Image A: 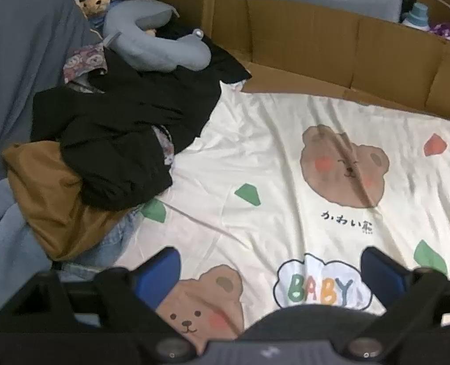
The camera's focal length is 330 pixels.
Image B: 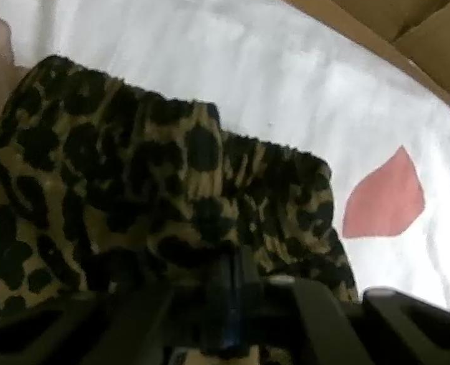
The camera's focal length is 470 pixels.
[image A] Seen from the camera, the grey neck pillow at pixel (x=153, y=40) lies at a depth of 692 millimeters.
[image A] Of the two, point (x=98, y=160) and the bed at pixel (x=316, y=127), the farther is the bed at pixel (x=316, y=127).
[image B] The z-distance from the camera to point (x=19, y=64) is 225 millimeters.
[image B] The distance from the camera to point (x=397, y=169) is 307 millimeters.
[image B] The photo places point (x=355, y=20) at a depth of 346 millimeters.
